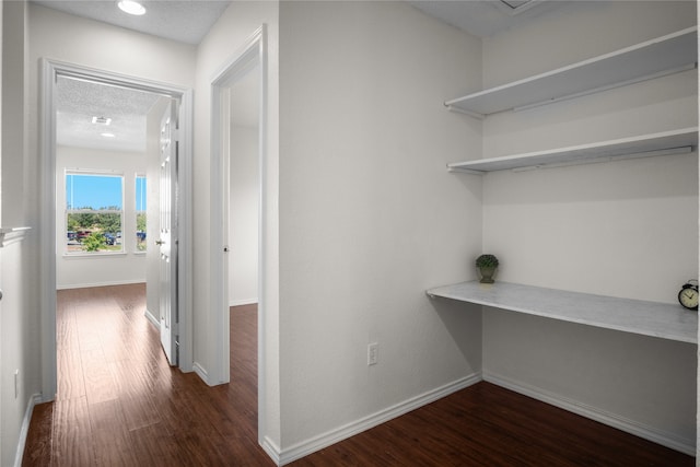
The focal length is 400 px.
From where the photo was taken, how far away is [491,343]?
285 cm

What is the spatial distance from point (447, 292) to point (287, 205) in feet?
3.83

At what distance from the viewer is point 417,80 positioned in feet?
8.04

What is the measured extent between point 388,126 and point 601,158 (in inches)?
47.7

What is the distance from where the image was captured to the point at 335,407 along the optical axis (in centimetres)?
208

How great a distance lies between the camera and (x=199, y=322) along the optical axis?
9.57 ft

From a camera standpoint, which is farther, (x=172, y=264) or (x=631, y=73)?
(x=172, y=264)

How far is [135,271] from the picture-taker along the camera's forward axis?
759cm

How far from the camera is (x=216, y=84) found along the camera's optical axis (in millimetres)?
2656

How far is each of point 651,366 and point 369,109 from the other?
204cm

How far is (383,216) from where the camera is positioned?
2.28 meters

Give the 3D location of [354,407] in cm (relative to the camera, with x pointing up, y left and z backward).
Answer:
(-95, -3, -216)

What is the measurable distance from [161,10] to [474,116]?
7.10 ft

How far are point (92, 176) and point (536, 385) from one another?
25.7 feet

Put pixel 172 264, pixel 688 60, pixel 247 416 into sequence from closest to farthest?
pixel 688 60 < pixel 247 416 < pixel 172 264

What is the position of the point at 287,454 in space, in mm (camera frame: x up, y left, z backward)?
(-1059, 301, -1896)

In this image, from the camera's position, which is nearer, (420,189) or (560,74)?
(560,74)

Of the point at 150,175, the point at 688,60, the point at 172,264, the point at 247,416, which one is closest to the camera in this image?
the point at 688,60

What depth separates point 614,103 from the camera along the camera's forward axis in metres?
2.22

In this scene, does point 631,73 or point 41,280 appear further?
point 41,280

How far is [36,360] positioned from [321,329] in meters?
1.91

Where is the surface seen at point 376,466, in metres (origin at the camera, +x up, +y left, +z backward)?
(-1.10, -0.13, -1.87)

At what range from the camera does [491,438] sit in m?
2.11
